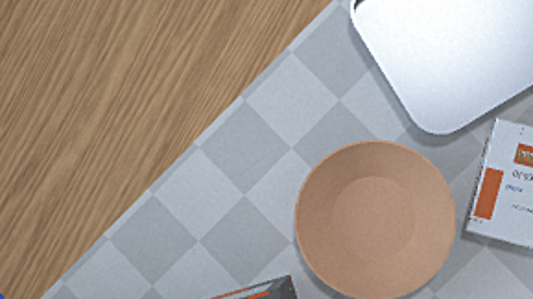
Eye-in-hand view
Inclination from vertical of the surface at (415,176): 46 degrees
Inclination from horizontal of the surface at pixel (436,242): 45 degrees
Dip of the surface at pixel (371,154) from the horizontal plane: 45 degrees
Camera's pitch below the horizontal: 81 degrees
